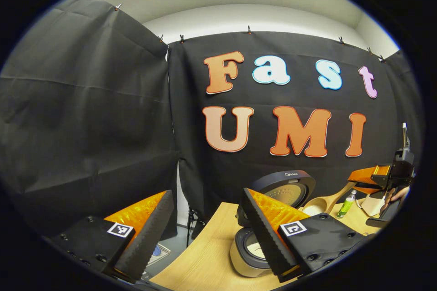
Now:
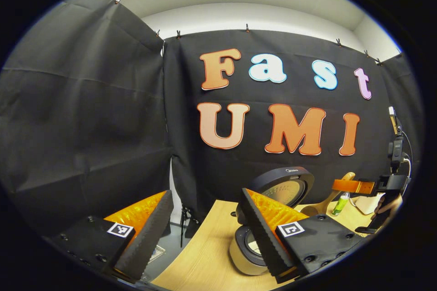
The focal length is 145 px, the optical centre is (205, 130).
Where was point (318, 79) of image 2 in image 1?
[322, 80]
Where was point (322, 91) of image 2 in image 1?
[326, 91]
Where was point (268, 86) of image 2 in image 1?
[272, 88]
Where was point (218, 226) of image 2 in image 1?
[221, 227]
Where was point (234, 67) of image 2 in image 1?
[237, 71]
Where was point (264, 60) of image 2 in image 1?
[267, 62]
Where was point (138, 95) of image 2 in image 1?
[144, 101]
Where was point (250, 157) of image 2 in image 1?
[256, 160]
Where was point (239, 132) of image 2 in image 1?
[244, 136]
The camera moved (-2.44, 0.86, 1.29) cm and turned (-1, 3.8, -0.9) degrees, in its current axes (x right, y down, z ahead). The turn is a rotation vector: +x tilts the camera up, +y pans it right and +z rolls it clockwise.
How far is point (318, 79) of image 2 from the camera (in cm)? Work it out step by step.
Same point in image 1: (322, 80)
Lens distortion: too large to triangulate
Estimated depth ≈ 63.5 cm
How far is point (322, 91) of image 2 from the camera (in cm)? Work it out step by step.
Same point in image 1: (326, 91)
Lens distortion: too large to triangulate
Estimated depth ≈ 63.3 cm
